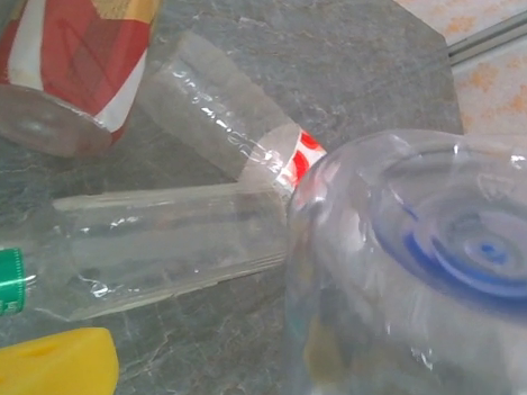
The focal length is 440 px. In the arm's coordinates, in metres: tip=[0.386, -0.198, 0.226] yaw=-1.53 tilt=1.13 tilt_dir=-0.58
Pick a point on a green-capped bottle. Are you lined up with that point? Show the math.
Green-capped bottle: at (141, 251)
Going straight down, the gripper lands at: (10, 355)
Offset right in the image ~ 0.029 m
Offset up in the image ~ 0.049 m
Image right, in the arm's axes = (cos(yaw), sin(yaw)) = (cos(-1.53), sin(-1.53)) = (0.041, -0.999)
Image up, in the arm's axes = (-sin(yaw), cos(yaw)) = (0.999, 0.041)
Move = offset right * image right + offset up * image up = 0.029 * (0.041, -0.999) + 0.049 * (0.999, 0.041) = (0.050, -0.027) m
Target = tip + move = (0.386, -0.198) + (0.050, -0.027) = (0.436, -0.225) m
Length of the move = sqrt(0.050**2 + (-0.027)**2) = 0.057 m
Lined up (within 0.02 m)? 0.057 >= 0.02, so no
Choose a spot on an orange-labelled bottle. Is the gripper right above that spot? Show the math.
Orange-labelled bottle: at (73, 27)
Going straight down, the gripper lands at: (10, 355)
Offset right in the image ~ -0.026 m (measured parallel to the ground, though from here the point appears right of the landing spot)
Offset up in the image ~ 0.151 m
Image right, in the arm's axes = (cos(yaw), sin(yaw)) = (cos(-1.53), sin(-1.53)) = (0.041, -0.999)
Image up, in the arm's axes = (-sin(yaw), cos(yaw)) = (0.999, 0.041)
Move = offset right * image right + offset up * image up = -0.026 * (0.041, -0.999) + 0.151 * (0.999, 0.041) = (0.150, 0.032) m
Target = tip + move = (0.386, -0.198) + (0.150, 0.032) = (0.536, -0.166) m
Length of the move = sqrt(0.150**2 + 0.032**2) = 0.153 m
Lined up (within 0.02 m)? 0.153 >= 0.02, so no
